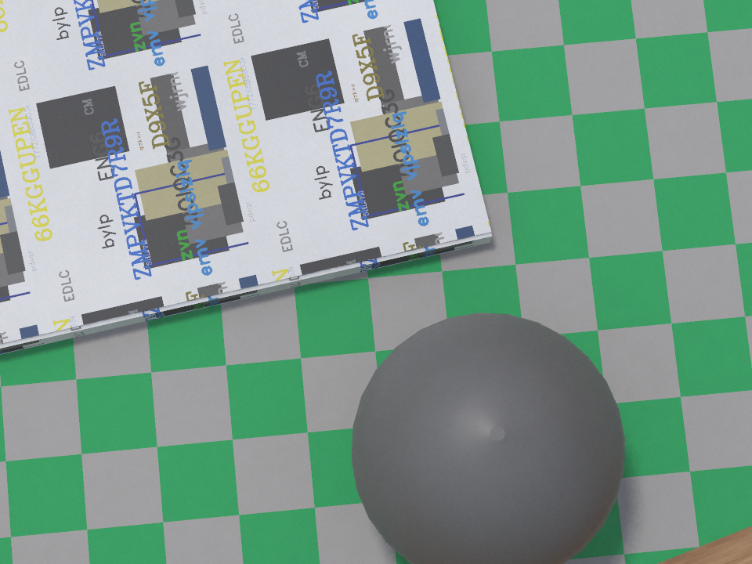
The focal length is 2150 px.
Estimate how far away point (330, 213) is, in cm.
56.0
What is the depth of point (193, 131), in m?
0.564
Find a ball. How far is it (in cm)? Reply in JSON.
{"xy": [487, 444], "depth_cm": 49.2}
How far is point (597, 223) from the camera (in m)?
0.571
